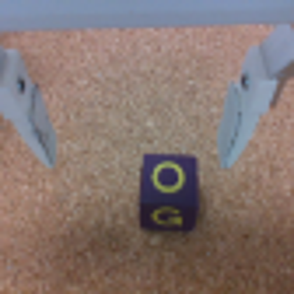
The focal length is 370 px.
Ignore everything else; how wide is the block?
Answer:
33 millimetres
